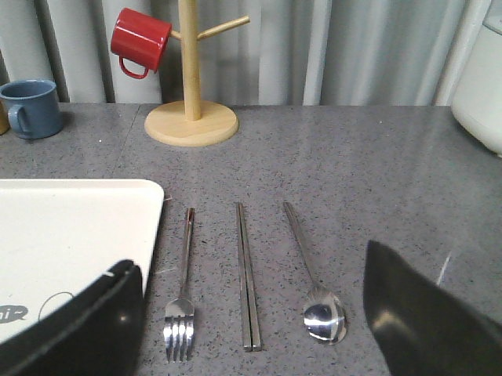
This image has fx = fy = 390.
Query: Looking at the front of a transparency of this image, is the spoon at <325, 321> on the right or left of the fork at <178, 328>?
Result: Right
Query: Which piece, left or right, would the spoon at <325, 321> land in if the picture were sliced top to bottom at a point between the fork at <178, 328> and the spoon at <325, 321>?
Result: Right
